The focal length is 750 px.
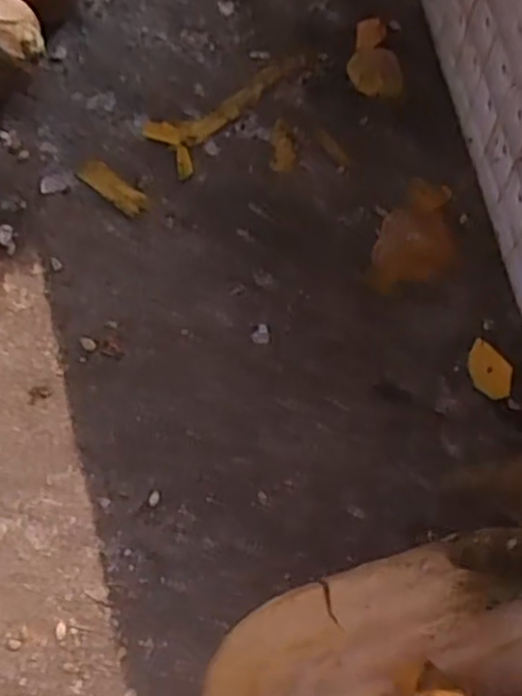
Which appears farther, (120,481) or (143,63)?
(143,63)

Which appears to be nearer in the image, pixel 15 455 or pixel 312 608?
pixel 312 608

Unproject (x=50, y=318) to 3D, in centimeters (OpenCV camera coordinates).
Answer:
(-16.9, -2.1, 62.1)

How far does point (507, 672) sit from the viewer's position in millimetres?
421

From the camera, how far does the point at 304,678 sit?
0.425 m

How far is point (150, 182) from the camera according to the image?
66.8cm

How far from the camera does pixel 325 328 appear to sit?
0.626 m

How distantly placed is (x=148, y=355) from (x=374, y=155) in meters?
0.263

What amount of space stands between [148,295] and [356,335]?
6.78 inches

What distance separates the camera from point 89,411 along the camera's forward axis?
0.590 meters

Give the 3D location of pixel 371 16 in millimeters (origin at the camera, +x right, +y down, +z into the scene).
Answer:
(101, -294, 741)

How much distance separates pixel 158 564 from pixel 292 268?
0.876 ft

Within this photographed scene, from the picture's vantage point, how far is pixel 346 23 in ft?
2.430

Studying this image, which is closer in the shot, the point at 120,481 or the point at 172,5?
the point at 120,481

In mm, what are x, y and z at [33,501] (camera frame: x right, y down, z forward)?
(-173, 118, 566)

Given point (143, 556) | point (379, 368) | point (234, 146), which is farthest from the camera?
point (234, 146)

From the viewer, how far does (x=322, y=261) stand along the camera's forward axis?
652 millimetres

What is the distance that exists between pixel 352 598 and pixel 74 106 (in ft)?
1.624

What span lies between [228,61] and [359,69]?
0.116 metres

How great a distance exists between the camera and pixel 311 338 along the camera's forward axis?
622 millimetres

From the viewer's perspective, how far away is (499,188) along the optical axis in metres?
0.619

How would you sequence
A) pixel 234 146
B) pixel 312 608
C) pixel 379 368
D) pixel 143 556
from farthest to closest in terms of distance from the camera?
1. pixel 234 146
2. pixel 379 368
3. pixel 143 556
4. pixel 312 608

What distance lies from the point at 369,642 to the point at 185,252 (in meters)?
0.358
